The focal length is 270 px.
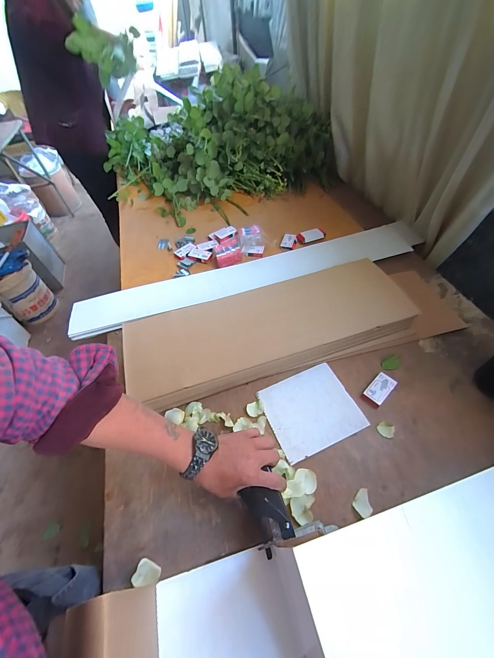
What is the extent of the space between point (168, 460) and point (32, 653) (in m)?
0.19

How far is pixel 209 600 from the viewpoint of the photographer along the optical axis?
1.228 feet

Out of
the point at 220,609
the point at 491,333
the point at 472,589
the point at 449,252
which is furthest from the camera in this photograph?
the point at 449,252

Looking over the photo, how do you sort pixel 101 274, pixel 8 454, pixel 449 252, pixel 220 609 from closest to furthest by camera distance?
pixel 220 609 → pixel 449 252 → pixel 8 454 → pixel 101 274

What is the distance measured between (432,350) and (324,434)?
32.2cm

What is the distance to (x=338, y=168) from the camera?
3.494 ft

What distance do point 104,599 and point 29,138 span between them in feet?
9.20

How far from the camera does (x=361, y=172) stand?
100.5 centimetres

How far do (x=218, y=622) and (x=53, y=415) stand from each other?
0.35 m

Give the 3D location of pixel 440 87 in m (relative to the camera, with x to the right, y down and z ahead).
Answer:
(0.471, -0.591, 0.667)

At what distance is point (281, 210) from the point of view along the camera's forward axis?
102.7 cm

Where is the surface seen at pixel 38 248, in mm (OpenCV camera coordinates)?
(-1260, -486, 1649)

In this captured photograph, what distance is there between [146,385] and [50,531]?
918 millimetres

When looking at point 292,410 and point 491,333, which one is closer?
point 292,410

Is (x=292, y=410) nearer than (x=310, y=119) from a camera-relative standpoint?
Yes

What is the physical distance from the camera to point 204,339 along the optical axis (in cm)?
61.3

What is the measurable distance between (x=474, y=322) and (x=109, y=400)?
2.549 ft

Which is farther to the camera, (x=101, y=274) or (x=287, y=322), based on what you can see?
(x=101, y=274)

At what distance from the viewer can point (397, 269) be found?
76.2 centimetres

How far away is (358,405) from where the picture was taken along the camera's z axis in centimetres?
54.6

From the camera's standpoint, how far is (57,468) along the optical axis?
1173 millimetres

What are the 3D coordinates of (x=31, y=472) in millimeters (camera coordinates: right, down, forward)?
(-921, 616, 1169)

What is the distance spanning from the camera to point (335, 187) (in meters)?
1.06
